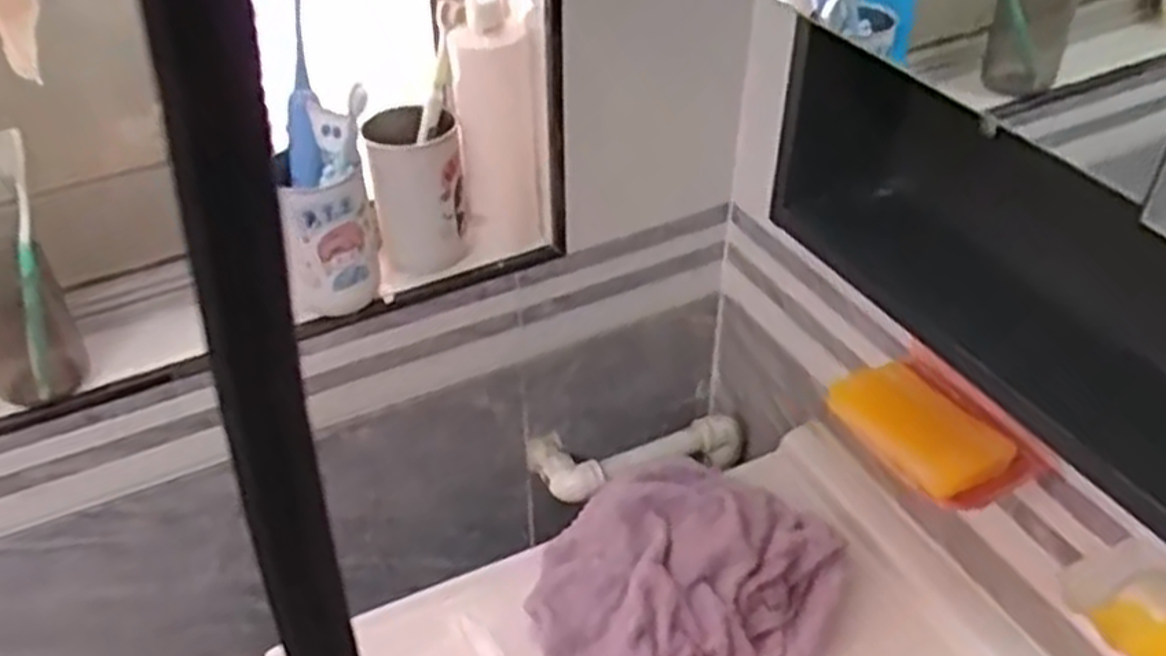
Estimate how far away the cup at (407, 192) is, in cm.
85.1
